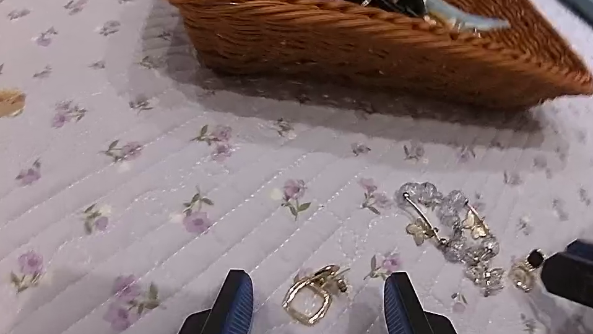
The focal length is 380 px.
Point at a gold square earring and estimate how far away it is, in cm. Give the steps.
Position in the image: (314, 297)
Endpoints: (302, 277), (330, 304)
Apparent size = sqrt((330 - 302)^2 + (304 - 277)^2) = 39 px
Actual size: about 1.4 cm
Depth = focal length * actual size / apparent size = 380 * 1.4 / 39 = 13.6 cm
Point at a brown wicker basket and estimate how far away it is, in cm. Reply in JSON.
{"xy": [378, 56], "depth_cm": 18.2}
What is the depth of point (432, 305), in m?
0.140
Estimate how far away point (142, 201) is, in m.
0.128
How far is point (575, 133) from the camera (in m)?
0.277
